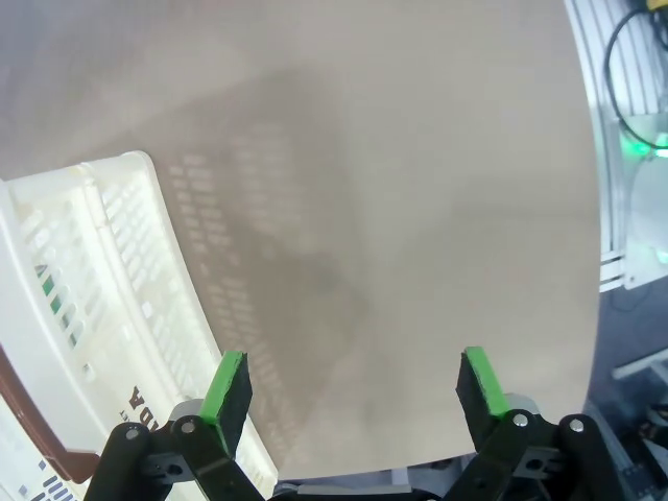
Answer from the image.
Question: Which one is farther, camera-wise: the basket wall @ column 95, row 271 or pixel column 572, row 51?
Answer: pixel column 572, row 51

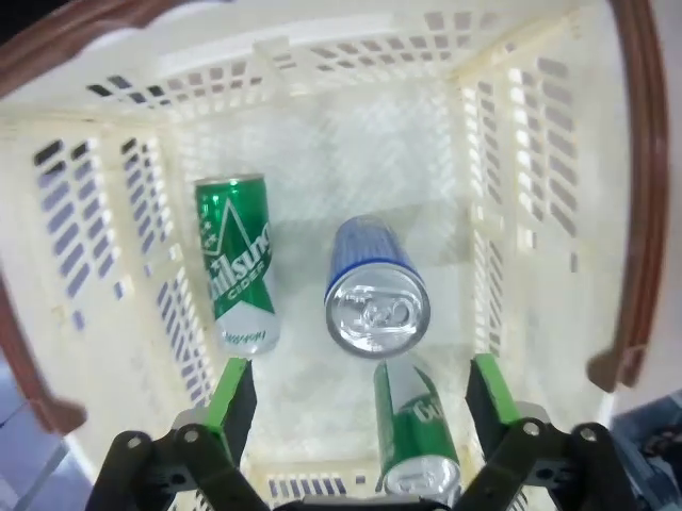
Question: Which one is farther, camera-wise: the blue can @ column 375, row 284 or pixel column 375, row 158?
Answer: pixel column 375, row 158

